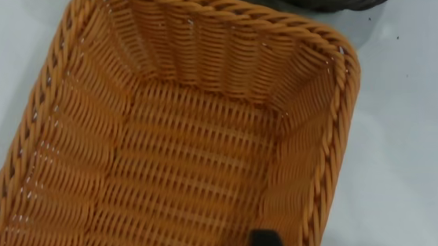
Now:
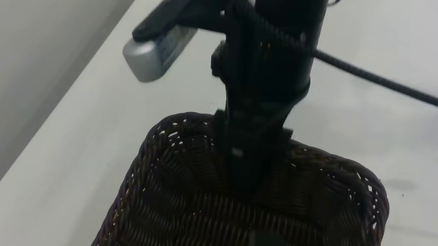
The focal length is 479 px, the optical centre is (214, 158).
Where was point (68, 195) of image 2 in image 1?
out of view
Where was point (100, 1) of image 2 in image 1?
out of view
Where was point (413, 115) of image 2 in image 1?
out of view
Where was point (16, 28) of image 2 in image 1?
out of view
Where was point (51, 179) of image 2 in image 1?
out of view
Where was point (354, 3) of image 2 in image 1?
out of view
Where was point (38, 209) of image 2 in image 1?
out of view
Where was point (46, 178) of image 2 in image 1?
out of view
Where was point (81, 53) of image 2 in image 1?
out of view
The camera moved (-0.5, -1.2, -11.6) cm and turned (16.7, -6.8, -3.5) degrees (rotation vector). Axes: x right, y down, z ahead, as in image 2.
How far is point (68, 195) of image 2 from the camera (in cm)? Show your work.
Same point in image 1: out of view, so can't triangulate
Estimated depth ~ 59.4 cm
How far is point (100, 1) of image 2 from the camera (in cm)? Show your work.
Same point in image 1: out of view, so can't triangulate
Estimated depth ~ 78.4 cm
